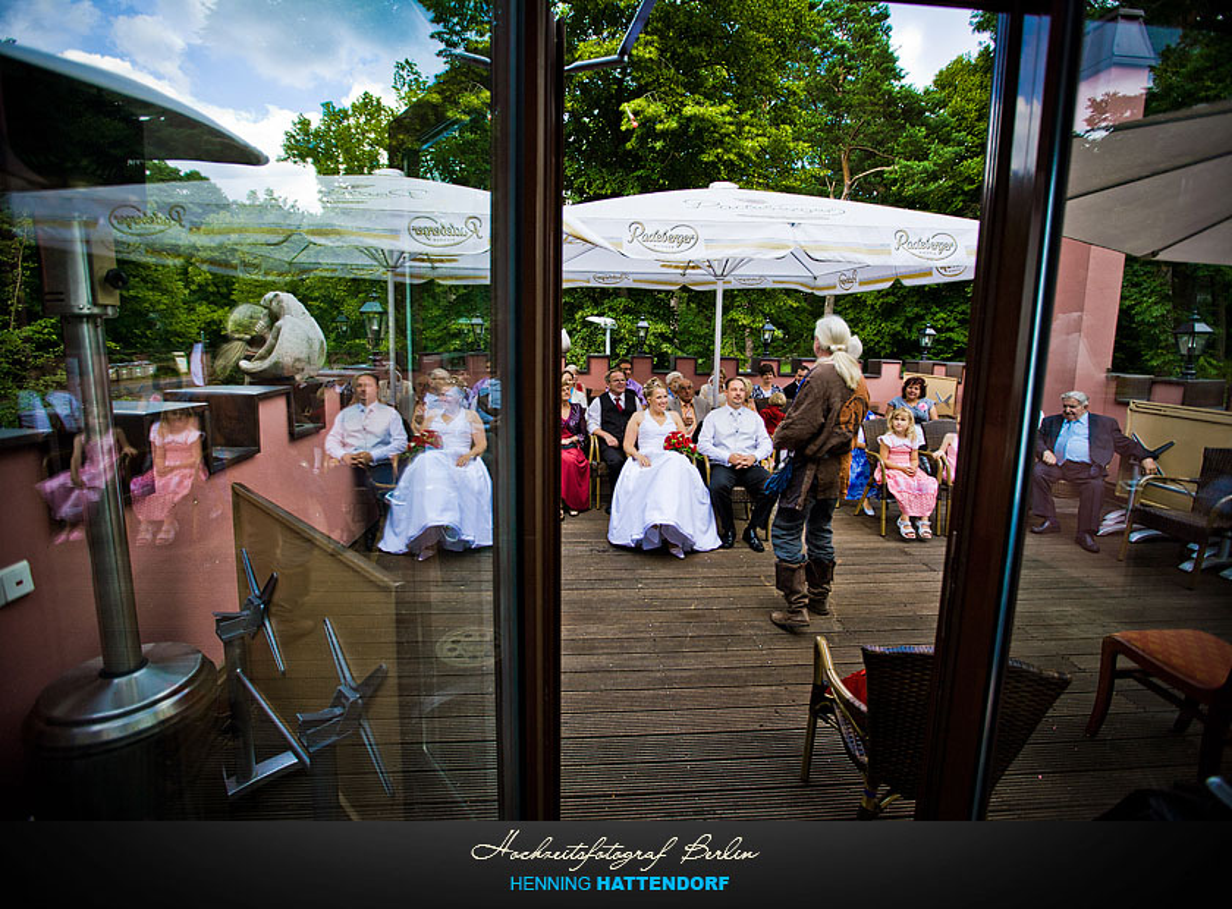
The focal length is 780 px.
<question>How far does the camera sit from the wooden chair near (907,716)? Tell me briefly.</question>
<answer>In camera coordinates, the wooden chair near (907,716) has a depth of 78.9 in.</answer>
